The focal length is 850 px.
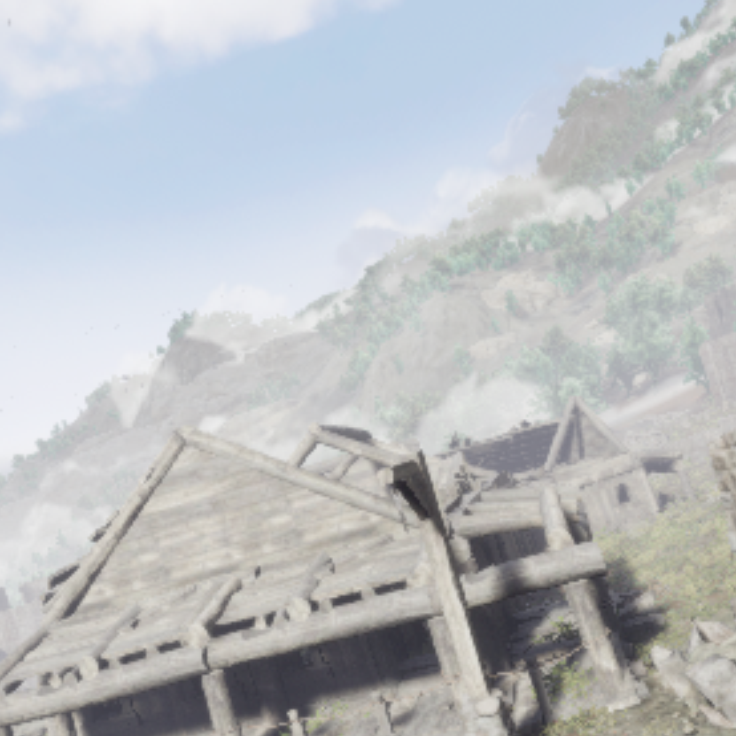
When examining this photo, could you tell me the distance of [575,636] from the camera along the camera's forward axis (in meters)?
16.1

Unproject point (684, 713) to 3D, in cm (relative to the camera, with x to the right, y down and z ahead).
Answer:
(469, 515, 1161)

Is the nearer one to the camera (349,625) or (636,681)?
(636,681)

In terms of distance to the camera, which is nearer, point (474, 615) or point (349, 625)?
point (349, 625)

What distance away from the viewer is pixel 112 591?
17674 mm

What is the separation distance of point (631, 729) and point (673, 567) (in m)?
8.48

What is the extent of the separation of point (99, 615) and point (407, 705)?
6809 mm

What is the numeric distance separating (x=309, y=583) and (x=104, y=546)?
16.8 feet

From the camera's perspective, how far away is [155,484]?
57.3 feet

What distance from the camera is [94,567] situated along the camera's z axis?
17.7 metres

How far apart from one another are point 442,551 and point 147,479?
8.13m

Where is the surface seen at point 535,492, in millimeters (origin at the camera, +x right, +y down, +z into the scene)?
(4088, 3167, 20169)

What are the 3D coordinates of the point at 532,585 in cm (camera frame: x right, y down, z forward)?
(272, 365, 1338)

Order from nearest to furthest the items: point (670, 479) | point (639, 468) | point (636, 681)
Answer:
point (636, 681), point (639, 468), point (670, 479)

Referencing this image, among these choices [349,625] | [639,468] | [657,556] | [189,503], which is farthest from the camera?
[639,468]

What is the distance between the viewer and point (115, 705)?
18.8 metres

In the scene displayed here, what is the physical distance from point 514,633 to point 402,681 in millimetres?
3057

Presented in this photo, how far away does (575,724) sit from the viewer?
12.1 meters

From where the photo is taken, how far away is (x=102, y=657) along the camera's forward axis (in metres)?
15.0

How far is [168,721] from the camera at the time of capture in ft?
54.7

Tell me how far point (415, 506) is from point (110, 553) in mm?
9015

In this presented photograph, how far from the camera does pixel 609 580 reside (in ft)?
68.7

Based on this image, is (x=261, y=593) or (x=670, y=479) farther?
(x=670, y=479)
